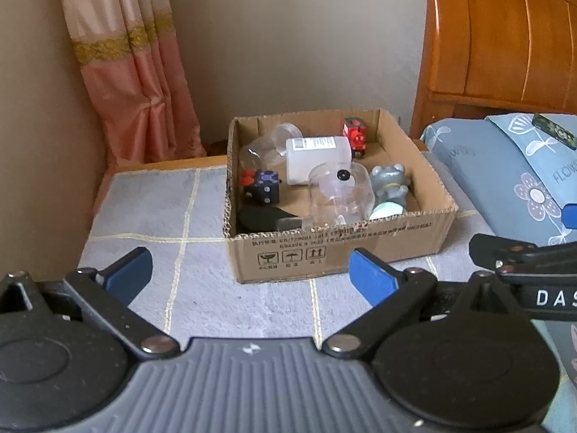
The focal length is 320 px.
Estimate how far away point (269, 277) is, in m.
0.33
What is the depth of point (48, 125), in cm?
57.5
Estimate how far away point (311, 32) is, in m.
0.87
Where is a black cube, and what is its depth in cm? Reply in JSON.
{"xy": [261, 183], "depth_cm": 39.3}
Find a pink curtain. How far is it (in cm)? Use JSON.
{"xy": [127, 52], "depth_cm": 59.9}
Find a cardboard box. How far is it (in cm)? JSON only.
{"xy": [340, 252], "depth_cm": 31.3}
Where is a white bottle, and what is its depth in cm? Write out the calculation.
Pixel: (318, 154)
Endpoints: (285, 161), (350, 159)
Size in the image = sqrt((350 - 285)^2 + (161 - 159)^2) = 65 px
True size: about 8.5 cm
Depth = focal length * true size / size in the image = 320 * 8.5 / 65 = 41.8 cm
